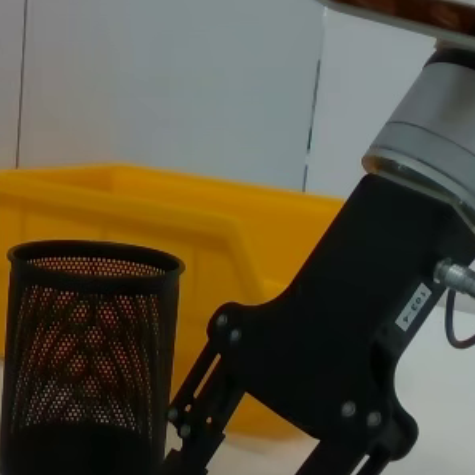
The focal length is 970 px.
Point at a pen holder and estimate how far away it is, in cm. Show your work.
Location: (91, 303)
Endpoints: (5, 367), (170, 376)
Size in the image = sqrt((170 - 5)^2 + (376 - 367)^2) = 165 px
Physical size: about 7.6 cm
Distance from the camera = focal length * physical size / size in the image = 970 * 7.6 / 165 = 44.7 cm
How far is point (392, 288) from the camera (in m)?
0.325
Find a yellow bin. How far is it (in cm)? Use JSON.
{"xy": [242, 237], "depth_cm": 49.7}
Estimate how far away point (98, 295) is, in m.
0.415
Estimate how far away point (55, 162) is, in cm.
65.7
